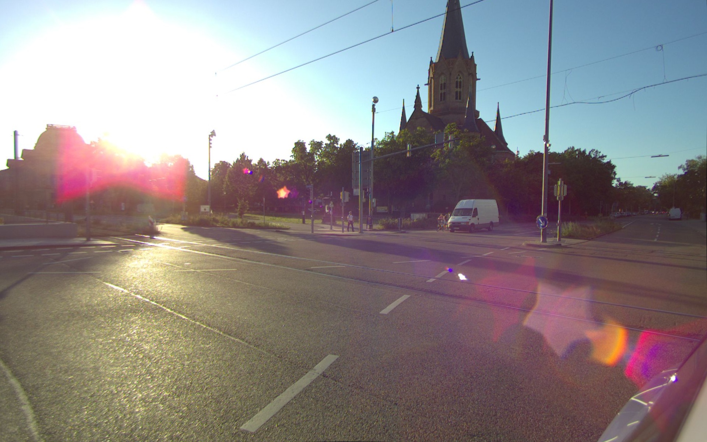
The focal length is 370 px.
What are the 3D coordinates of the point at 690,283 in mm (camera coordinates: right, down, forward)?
(7552, 1417, 8089)

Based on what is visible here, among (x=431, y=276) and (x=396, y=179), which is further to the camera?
(x=396, y=179)

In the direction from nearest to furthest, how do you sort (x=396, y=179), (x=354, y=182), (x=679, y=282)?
1. (x=679, y=282)
2. (x=354, y=182)
3. (x=396, y=179)

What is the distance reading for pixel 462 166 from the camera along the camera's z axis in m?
45.4

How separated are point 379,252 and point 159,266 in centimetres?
692

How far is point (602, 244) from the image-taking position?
17.8 metres

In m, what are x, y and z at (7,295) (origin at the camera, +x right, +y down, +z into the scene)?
(-5.42, 1.20, 5.79)

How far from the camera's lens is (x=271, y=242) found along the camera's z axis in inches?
624

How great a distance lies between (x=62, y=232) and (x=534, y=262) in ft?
68.0

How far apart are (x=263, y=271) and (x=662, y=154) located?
53637 millimetres

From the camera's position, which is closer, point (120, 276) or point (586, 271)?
point (120, 276)

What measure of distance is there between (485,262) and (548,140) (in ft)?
35.0

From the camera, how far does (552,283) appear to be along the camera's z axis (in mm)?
7826

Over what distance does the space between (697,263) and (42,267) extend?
1827 cm

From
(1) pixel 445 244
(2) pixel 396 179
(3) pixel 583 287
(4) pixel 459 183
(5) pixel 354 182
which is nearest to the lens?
(3) pixel 583 287

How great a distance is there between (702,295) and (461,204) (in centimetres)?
2451

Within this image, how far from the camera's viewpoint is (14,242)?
1305 centimetres

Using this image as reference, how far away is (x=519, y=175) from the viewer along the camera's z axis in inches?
2260

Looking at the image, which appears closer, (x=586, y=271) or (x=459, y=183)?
(x=586, y=271)

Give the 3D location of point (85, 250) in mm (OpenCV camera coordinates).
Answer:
(-8559, 1060, 11892)

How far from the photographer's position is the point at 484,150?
4423 centimetres

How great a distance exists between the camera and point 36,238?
1479cm

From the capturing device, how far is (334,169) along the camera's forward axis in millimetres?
76164
